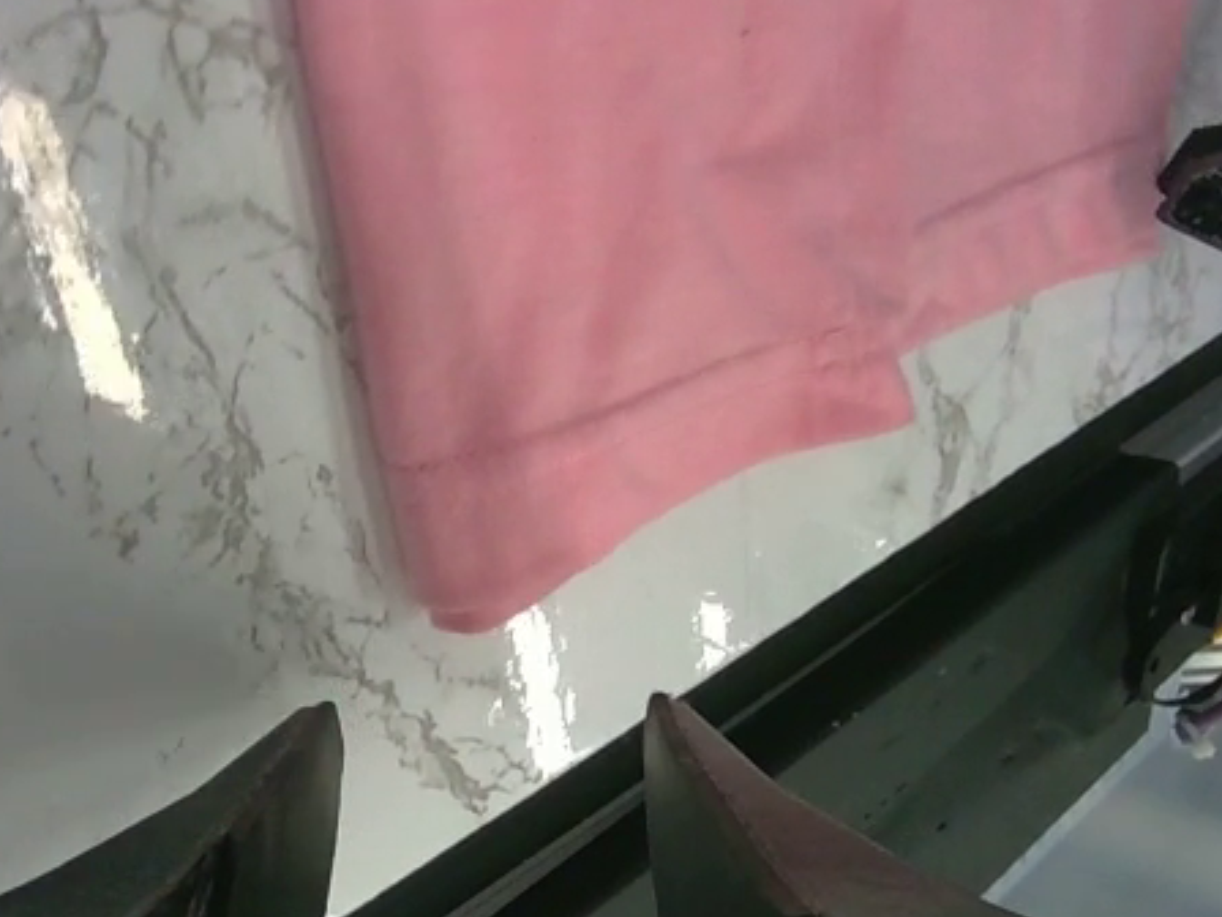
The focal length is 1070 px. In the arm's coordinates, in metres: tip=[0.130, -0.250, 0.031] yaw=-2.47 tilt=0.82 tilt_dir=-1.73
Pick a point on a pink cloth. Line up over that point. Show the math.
Pink cloth: pixel (661, 186)
Going straight down, the gripper lands at: (394, 675)
Gap right in the image ~ 0.047 m
Gap up in the image ~ 0.071 m
Image right, in the arm's axes = (cos(yaw), sin(yaw)) = (cos(-2.47), sin(-2.47)) = (-0.783, -0.622)
Image up, in the arm's axes = (-sin(yaw), cos(yaw)) = (0.622, -0.783)
Move = gap right * image right + gap up * image up = 0.047 * (-0.783, -0.622) + 0.071 * (0.622, -0.783) = (0.007, -0.085) m
Goal = tip + move = (0.130, -0.250) + (0.007, -0.085) = (0.137, -0.335) m
Length of the move = sqrt(0.007**2 + (-0.085)**2) = 0.085 m
Already lined up (within 0.02 m)? 0.085 >= 0.02, so no
